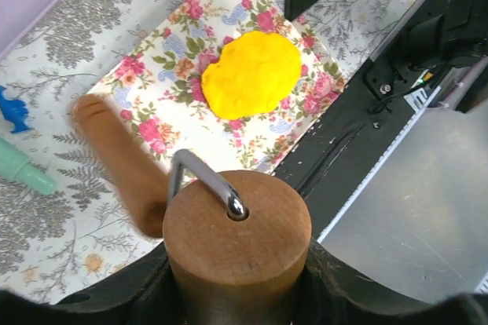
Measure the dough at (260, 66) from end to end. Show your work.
Actual size ~ 13.5 cm
Endpoints: (214, 113), (287, 40)
Size in pixels = sqrt((287 - 214)**2 + (113 - 40)**2) = 103 px
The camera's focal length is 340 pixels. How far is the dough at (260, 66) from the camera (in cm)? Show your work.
Distance = focal length * actual size / size in pixels = 340 * 13.5 / 103 = 44.6 cm
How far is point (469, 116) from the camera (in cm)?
56.8
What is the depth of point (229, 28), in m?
0.416
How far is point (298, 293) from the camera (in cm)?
10.7
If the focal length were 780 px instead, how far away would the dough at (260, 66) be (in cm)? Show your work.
Distance = focal length * actual size / size in pixels = 780 * 13.5 / 103 = 102.2 cm
